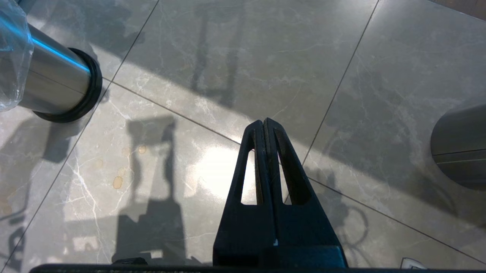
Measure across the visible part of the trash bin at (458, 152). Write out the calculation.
Actual size ~ 18.2 cm
Opposite edges: (458, 107), (458, 182)
Size in pixels = 182 - 107 = 75 px
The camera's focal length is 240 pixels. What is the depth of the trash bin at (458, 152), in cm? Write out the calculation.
Distance from the camera = focal length * actual size / size in pixels = 240 * 18.2 / 75 = 58.2 cm
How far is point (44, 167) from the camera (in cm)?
67.5
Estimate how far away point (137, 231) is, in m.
0.63
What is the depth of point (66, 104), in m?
0.64
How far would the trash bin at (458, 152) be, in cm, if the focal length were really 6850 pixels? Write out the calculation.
Distance from the camera = focal length * actual size / size in pixels = 6850 * 18.2 / 75 = 1662.3 cm
